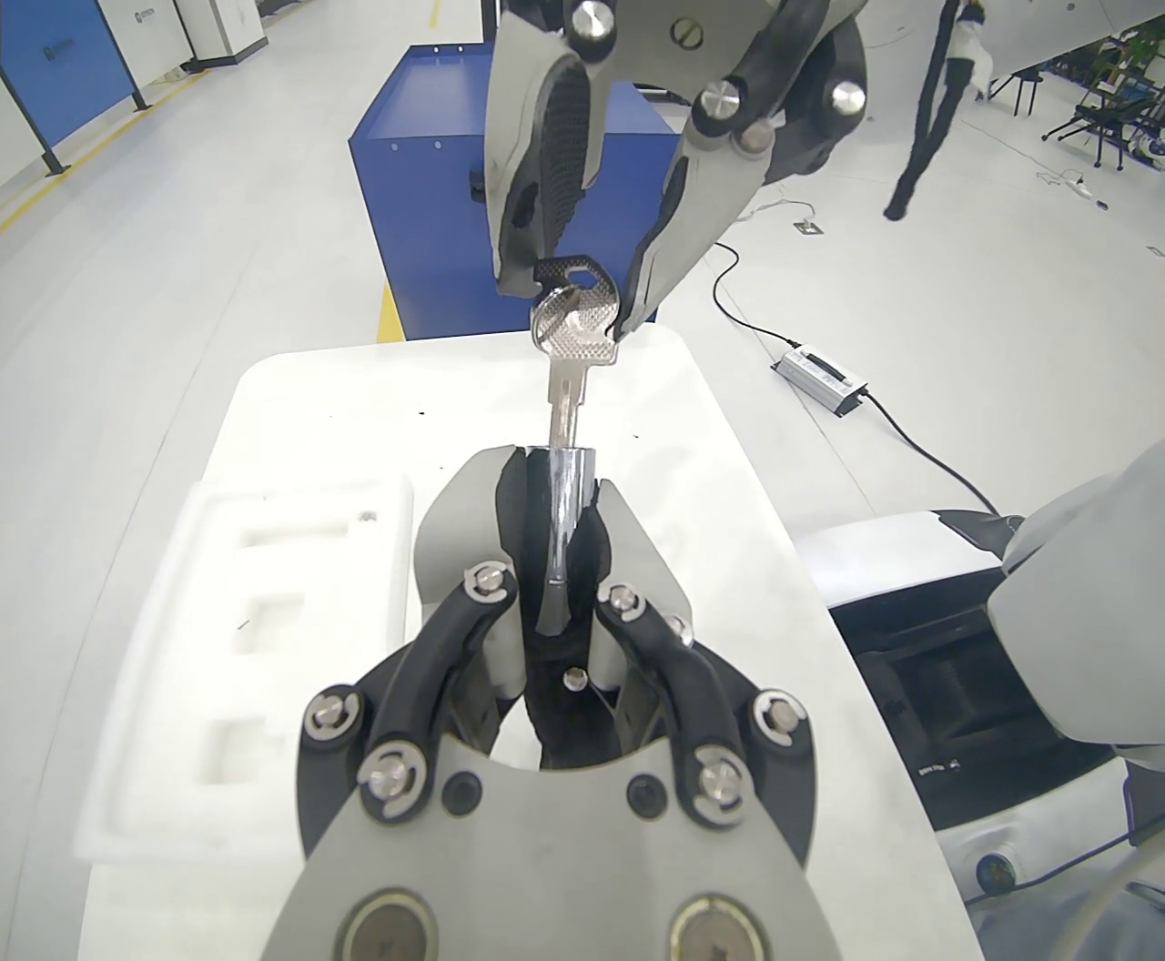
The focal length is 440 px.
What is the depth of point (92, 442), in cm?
125.3
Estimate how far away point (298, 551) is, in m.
0.376
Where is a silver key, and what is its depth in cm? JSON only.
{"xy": [570, 362], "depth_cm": 11.7}
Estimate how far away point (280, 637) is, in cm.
33.3
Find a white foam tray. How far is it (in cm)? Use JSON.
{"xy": [166, 655], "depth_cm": 31.7}
